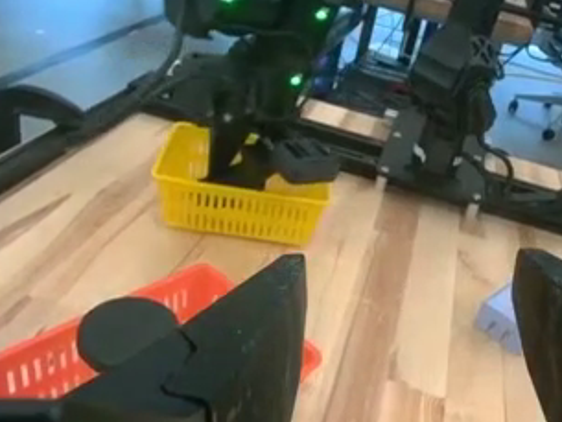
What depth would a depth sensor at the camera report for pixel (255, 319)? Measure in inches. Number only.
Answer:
3.1
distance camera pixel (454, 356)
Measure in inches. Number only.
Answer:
18.0
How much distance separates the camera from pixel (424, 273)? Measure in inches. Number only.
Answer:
21.4
